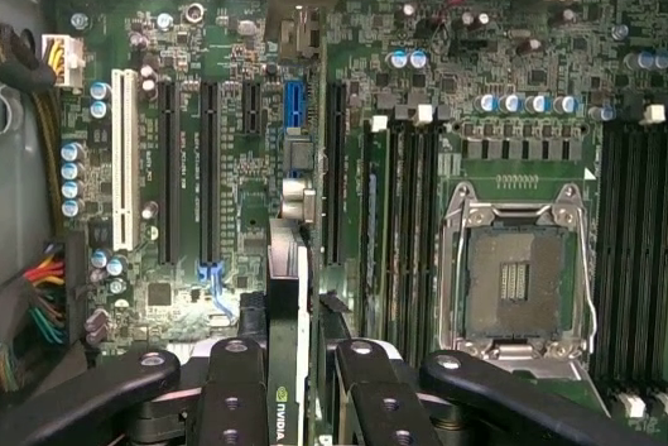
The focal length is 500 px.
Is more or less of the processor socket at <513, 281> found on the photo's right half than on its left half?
More.

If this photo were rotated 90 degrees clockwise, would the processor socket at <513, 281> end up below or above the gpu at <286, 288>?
Below.

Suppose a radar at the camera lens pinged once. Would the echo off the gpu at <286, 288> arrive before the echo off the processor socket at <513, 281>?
Yes.

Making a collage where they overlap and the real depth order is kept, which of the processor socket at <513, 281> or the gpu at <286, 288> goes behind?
The processor socket.

